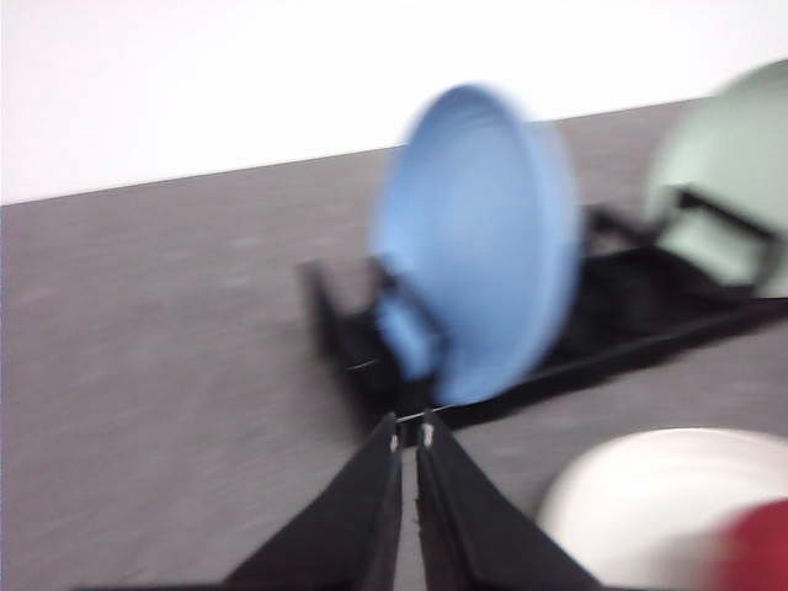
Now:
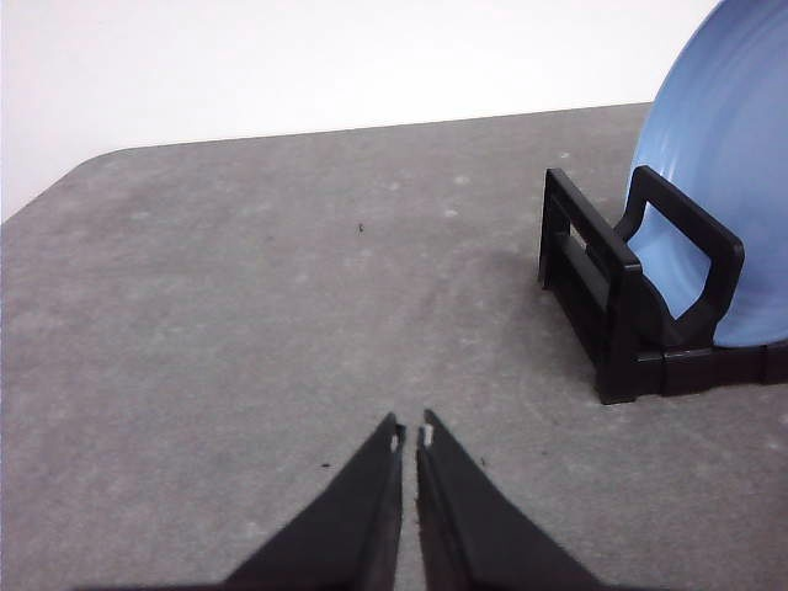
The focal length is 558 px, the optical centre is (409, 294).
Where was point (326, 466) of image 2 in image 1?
[128, 577]
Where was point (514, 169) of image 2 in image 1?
[297, 226]
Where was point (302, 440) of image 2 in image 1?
[102, 556]
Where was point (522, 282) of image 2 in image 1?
[304, 352]
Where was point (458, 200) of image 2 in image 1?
[245, 266]
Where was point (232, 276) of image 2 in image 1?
[11, 385]
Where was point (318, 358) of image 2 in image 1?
[111, 467]
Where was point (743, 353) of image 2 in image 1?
[462, 404]
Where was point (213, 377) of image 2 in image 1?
[4, 506]
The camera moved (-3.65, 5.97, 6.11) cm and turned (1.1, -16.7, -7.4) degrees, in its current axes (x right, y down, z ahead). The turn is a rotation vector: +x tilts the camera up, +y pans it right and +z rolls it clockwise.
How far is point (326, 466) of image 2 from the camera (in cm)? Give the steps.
Match in image 1: (128, 577)
Lens distortion: small
With the camera's turn undone = (128, 577) rotated by (-1.1, 16.7, 7.4) degrees = (278, 536)
Shift in y = 536 - 466 = 70 px
Pixels from centre = 536 - 294 = 242 px
Depth = (focal length * move down - pixels from centre * move ahead) / shift = (558 * 5.97 - 242 * 6.11) / 70 = (3331.26 - 1478.62) / 70 = 1852.64 / 70 = 26.5 cm
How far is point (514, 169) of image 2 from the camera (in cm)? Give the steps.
Match in image 1: (297, 226)
Lens distortion: small
With the camera's turn undone = (297, 226) rotated by (-1.1, 16.7, 7.4) degrees = (470, 235)
Shift in y = 235 - 169 = 66 px
Pixels from centre = 235 - 294 = -59 px
Depth = (focal length * move down - pixels from centre * move ahead) / shift = (558 * 5.97 - (-59) * 6.11) / 66 = (3331.26 - (-360.49)) / 66 = 3691.75 / 66 = 55.9 cm
